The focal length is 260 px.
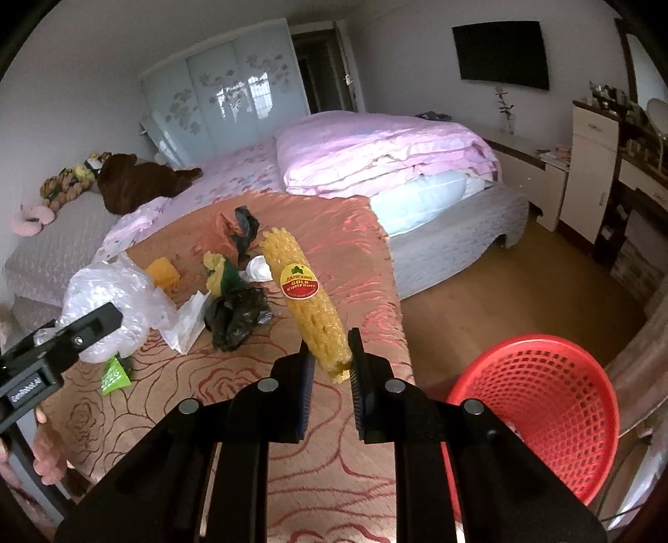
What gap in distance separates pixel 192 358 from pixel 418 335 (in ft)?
2.64

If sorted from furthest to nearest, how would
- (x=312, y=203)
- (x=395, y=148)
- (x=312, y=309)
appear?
(x=395, y=148) > (x=312, y=203) > (x=312, y=309)

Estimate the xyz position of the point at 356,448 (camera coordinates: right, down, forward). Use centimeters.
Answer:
(1.6, 10.9, 13.5)

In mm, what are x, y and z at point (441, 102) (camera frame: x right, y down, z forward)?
(1124, -1760, 2004)

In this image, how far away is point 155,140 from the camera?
253.7 centimetres

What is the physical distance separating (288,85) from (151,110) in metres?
2.05

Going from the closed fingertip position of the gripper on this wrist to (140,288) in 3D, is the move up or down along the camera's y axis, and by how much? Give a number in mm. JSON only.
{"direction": "up", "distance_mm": 27}

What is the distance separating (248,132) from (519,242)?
11.597 feet

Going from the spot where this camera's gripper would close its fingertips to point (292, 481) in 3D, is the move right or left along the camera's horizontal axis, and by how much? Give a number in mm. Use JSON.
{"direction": "left", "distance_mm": 26}

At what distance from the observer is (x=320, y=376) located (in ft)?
0.60

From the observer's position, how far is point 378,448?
0.13m

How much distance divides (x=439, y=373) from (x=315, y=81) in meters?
4.09

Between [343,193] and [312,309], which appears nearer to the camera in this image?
[312,309]

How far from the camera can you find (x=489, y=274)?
980 millimetres

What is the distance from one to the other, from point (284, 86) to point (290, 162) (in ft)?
10.31

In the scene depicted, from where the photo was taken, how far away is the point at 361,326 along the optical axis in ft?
0.69

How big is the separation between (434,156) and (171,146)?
12.060ft

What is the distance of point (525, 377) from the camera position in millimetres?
224

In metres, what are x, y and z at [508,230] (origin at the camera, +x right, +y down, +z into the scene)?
(0.805, -0.203, 0.958)

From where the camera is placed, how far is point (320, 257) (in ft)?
0.96

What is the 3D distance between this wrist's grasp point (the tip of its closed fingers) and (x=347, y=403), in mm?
61

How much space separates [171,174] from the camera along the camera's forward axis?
1.43 metres

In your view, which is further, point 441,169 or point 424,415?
point 441,169

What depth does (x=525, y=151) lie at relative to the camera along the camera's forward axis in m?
1.11

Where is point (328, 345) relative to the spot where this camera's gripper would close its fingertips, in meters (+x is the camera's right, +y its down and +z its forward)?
(-0.002, -0.011, -0.036)

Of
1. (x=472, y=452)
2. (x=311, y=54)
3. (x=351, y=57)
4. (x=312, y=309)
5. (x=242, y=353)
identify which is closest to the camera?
(x=472, y=452)

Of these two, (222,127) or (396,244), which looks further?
(222,127)
